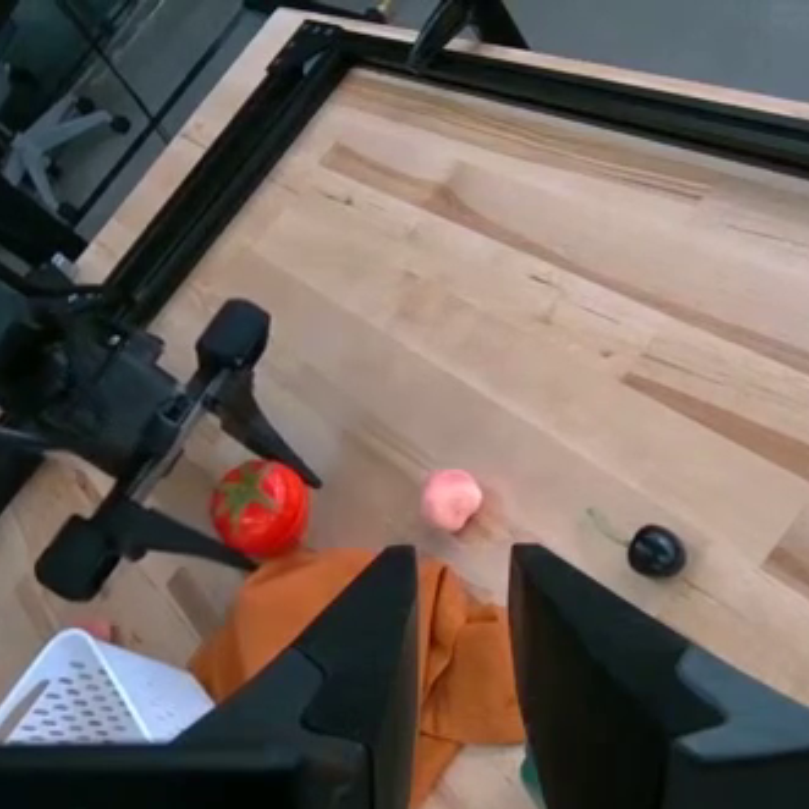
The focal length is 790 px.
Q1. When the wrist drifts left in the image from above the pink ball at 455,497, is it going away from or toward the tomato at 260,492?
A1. toward

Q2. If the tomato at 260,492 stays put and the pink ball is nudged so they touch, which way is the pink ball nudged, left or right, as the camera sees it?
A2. left

